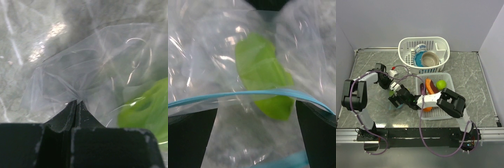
**Question:** please estimate depth for the teal zip strip at (233, 94)
Options: 12.5 in | 6.9 in
**Answer:** 6.9 in

**Question:** Is point (187, 65) or point (319, 129) the nearer one?
Options: point (319, 129) | point (187, 65)
**Answer:** point (319, 129)

**Question:** How far is point (272, 46) from me, looking through this camera?
Options: 30.2 in | 7.3 in | 14.8 in | 61.5 in
**Answer:** 7.3 in

**Question:** How much distance lies between the teal zip strip at (233, 94) and point (212, 130), point to point?
Options: 2.0 in | 1.3 in | 0.6 in | 0.9 in
**Answer:** 2.0 in

